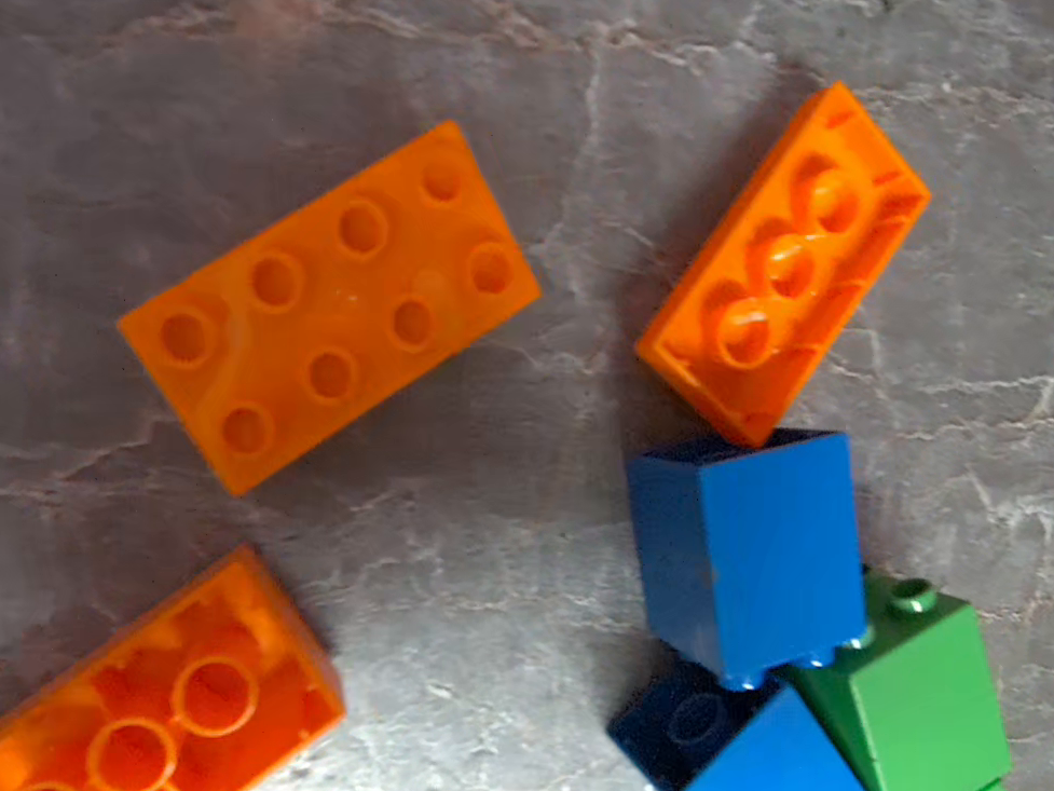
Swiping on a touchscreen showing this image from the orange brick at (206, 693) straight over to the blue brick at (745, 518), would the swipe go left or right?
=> right
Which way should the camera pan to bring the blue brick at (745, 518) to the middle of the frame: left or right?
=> right
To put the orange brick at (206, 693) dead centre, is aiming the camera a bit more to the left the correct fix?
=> yes
